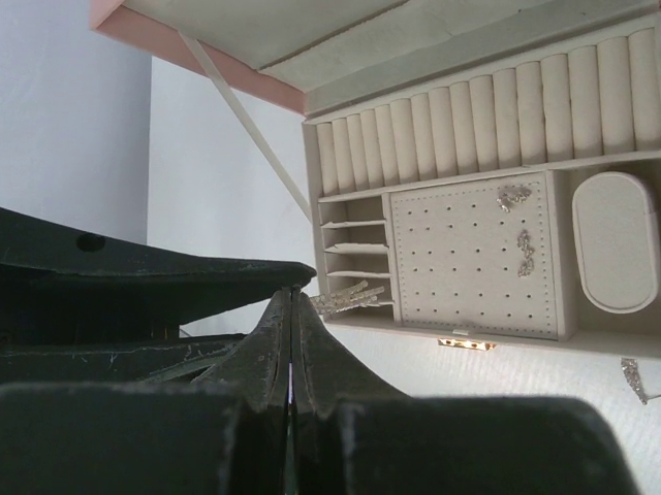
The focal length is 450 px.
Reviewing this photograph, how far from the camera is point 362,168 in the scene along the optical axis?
343mm

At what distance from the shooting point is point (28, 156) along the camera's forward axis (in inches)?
22.95

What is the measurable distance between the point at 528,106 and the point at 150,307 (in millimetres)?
233

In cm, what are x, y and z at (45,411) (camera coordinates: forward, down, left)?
(3.0, 1.2, 2.0)

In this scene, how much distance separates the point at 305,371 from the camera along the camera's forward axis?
0.08 meters

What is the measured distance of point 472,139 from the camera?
28.9cm

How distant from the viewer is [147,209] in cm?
73.8

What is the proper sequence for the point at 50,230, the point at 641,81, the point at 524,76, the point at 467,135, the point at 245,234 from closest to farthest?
the point at 50,230
the point at 641,81
the point at 524,76
the point at 467,135
the point at 245,234

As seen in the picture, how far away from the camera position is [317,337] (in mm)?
102

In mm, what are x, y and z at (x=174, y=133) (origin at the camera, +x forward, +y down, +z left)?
(610, -160, 220)

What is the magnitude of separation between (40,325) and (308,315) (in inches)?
4.03

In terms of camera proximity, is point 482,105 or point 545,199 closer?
point 545,199

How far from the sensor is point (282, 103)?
0.34 meters

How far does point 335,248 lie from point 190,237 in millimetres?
328

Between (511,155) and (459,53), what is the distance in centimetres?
6.9

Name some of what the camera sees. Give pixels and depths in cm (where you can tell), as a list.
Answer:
- oval cushion (617,240): 23.3 cm
- small silver earring (345,301)

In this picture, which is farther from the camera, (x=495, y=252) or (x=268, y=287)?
(x=495, y=252)

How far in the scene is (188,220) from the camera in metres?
0.61
